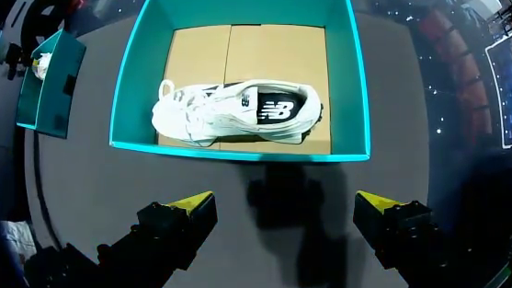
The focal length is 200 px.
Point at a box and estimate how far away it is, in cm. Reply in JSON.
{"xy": [186, 18], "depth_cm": 34.2}
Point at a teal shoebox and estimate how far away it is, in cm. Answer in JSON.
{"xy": [249, 0], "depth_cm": 31.6}
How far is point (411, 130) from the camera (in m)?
0.396
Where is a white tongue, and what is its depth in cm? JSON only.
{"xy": [245, 107], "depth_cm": 25.6}
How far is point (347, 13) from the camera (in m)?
0.265
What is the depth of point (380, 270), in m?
0.335
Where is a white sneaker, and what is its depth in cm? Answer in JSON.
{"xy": [276, 110], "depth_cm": 31.4}
